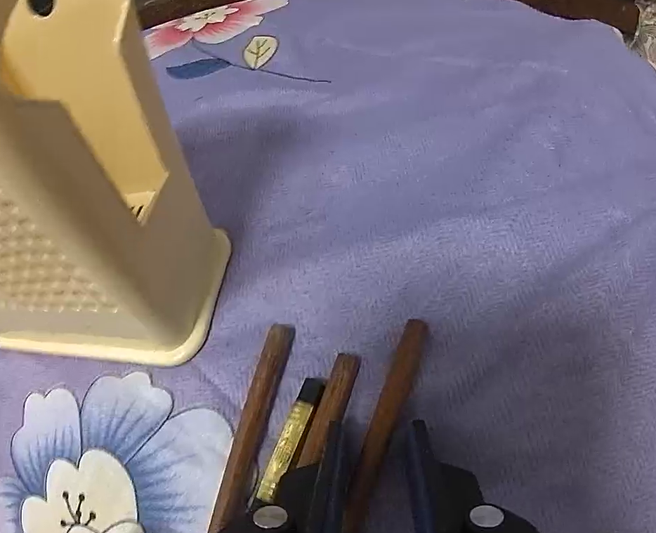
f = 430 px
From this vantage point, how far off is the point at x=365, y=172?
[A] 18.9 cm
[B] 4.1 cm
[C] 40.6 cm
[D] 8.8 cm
[A]
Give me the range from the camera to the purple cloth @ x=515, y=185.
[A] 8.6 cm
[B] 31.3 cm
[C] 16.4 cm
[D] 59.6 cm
[C]
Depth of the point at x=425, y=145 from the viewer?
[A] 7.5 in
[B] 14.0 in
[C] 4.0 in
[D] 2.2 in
[A]
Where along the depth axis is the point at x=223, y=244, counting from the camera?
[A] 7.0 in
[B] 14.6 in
[A]
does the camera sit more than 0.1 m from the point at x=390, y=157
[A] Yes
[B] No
[A]
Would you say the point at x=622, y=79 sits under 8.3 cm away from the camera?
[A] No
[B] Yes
[A]
